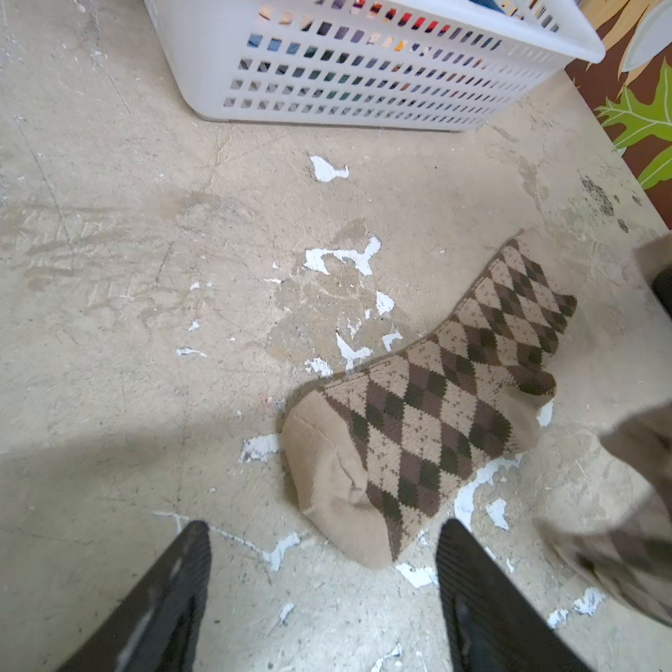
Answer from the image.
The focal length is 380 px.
to reach the argyle sock at <387, 437> do the jaws go right? (Y/N)
Y
Give the along-axis distance from the fingertip plane to the argyle sock at <387, 437>. Roughly is fine.
approximately 9 centimetres
